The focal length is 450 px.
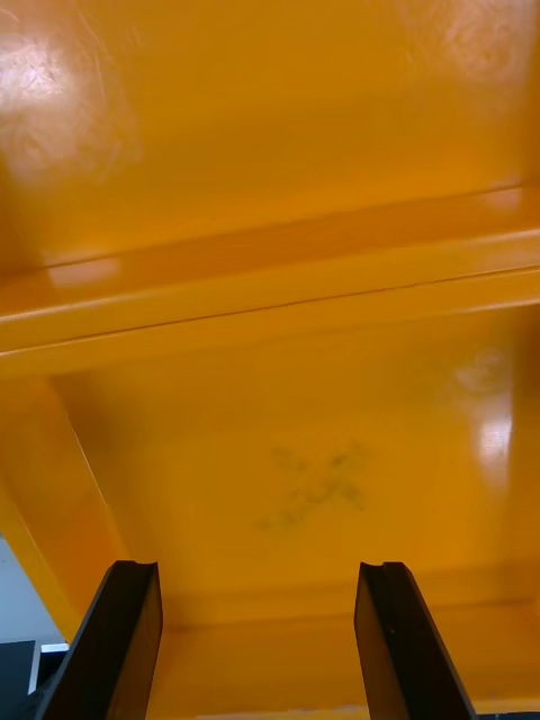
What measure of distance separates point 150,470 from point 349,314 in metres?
0.183

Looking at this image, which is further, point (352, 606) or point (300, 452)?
point (352, 606)

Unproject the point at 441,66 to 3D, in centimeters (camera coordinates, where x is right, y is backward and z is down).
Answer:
(7.8, -19.0, -12.7)

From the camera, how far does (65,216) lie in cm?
22.1

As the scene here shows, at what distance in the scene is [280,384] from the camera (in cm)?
26.0

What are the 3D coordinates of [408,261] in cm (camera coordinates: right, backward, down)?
(5.4, -16.3, -3.6)

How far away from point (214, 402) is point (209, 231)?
0.328ft

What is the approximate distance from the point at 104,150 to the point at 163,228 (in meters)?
0.044

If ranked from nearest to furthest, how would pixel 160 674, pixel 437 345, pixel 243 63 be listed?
pixel 243 63, pixel 437 345, pixel 160 674

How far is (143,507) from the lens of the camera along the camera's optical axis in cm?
30.5

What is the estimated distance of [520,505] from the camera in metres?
0.298

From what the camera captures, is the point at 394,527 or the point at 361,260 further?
the point at 394,527

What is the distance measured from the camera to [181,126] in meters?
0.202

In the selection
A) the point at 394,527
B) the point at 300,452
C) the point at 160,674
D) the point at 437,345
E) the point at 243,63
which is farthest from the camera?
the point at 160,674

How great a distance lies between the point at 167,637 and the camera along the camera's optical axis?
1.179 ft

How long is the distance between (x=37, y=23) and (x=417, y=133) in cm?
17.2

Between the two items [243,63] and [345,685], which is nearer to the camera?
[243,63]

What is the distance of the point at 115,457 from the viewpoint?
0.287 m

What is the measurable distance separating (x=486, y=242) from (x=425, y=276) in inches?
0.93

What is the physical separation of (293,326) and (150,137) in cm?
11.4

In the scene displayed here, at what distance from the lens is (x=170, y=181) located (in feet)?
0.697

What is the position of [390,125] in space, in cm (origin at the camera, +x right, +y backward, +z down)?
(5.9, -20.0, -10.6)

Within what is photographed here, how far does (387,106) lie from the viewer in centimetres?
19.7
